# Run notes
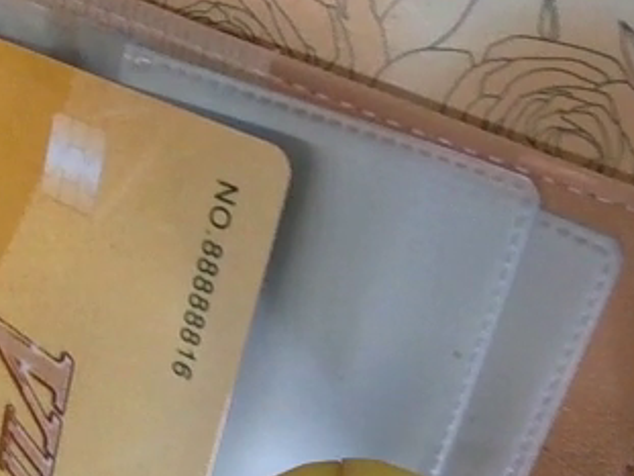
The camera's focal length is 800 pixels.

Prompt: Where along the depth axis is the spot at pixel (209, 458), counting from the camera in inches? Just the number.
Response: 4.2

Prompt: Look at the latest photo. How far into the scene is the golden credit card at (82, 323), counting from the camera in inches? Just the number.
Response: 4.3

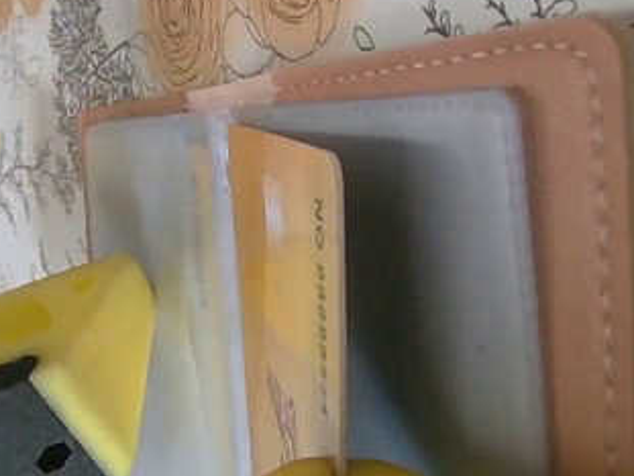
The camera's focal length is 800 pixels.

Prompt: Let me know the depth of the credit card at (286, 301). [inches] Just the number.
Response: 4.2

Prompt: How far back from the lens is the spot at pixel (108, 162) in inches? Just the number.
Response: 7.2

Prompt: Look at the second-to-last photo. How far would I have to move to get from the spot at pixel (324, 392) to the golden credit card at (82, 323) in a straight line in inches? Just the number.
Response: 1.3

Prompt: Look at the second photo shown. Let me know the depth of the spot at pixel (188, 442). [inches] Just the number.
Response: 6.6

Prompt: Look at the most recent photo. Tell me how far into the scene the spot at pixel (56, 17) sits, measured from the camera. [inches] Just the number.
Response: 8.6

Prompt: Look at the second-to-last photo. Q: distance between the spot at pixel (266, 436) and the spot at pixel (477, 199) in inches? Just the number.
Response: 1.7

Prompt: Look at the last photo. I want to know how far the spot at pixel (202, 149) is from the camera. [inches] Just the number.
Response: 5.4

